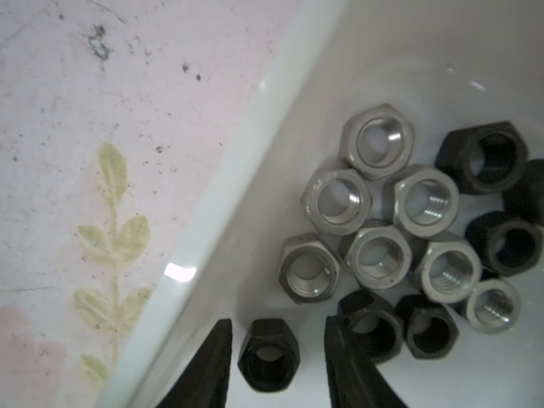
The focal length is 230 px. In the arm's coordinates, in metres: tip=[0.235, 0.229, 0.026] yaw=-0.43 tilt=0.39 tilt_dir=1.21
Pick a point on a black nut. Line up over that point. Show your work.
Black nut: at (269, 354)
Where the gripper would land: (277, 328)
Gap right in the picture ~ -0.003 m
Gap up in the picture ~ -0.015 m
Picture right, in the arm's axes = (cos(yaw), sin(yaw)) = (cos(-0.43), sin(-0.43)) = (0.909, -0.417)
Picture up, in the arm's axes = (-sin(yaw), cos(yaw)) = (0.417, 0.909)
Move = gap right * picture right + gap up * picture up = -0.003 * (0.909, -0.417) + (-0.015) * (0.417, 0.909) = (-0.009, -0.012) m
New position = tip + move = (0.235, 0.229) + (-0.009, -0.012) = (0.226, 0.217) m
Length of the move = sqrt((-0.009)**2 + (-0.012)**2) = 0.015 m
Lined up before moving (within 0.02 m)? 0.015 < 0.02, so yes
